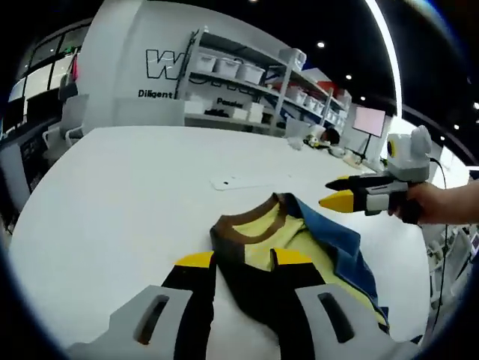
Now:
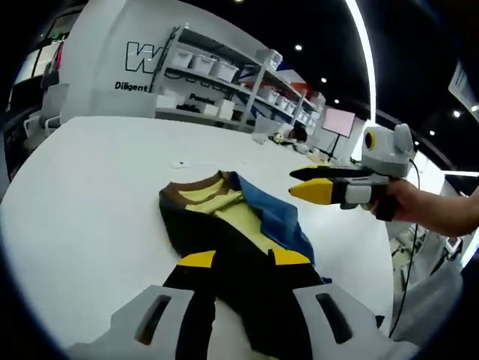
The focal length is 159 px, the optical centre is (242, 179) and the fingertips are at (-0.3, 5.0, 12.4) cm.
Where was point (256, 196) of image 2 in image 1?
[317, 223]
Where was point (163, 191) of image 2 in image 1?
[214, 229]
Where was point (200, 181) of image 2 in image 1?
[255, 208]
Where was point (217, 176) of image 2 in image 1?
[272, 200]
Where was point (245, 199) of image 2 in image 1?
[307, 228]
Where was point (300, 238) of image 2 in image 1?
[363, 267]
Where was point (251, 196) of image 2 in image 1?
[313, 223]
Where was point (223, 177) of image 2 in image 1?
[279, 201]
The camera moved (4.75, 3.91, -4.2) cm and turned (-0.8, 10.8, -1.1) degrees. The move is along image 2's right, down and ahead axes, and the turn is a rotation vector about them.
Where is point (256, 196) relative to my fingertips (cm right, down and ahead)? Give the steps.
In image 1: (317, 223)
Lens distortion: too large to triangulate
Depth by eye ≈ 30.8 cm
Right of the camera = (x - centre x) · depth / focal length = (256 - 242) · 30.8 / 159 = 2.7 cm
Down from the camera = (y - centre y) · depth / focal length = (196 - 179) · 30.8 / 159 = 3.3 cm
Offset = (right, down, depth) - fingertips = (2.7, 3.3, 30.8) - (-0.3, 5.0, 12.4) = (3.0, -1.7, 18.4) cm
If I closed now, would that point be between the fingertips? no
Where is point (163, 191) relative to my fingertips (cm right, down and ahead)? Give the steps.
In image 1: (214, 229)
Lens distortion: small
Without the rotation = (214, 229) rotated by (0.8, -10.8, 1.1) degrees = (181, 228)
Shift in y = 228 - 191 = 37 px
Pixels from centre = 228 - 179 = 49 px
Depth = (focal length · move down - pixels from centre · move ahead) / shift = (159 · 3.91 - 49 · (-4.2)) / 37 = (621.69 - (-205.8)) / 37 = 827.49 / 37 = 22.4 cm
Right of the camera ≈ -12.3 cm
Down from the camera ≈ 1.8 cm
Offset = (right, down, depth) - fingertips = (-12.3, 1.8, 22.4) - (-0.3, 5.0, 12.4) = (-12.0, -3.2, 10.0) cm
If I closed now, would that point be between the fingertips? no
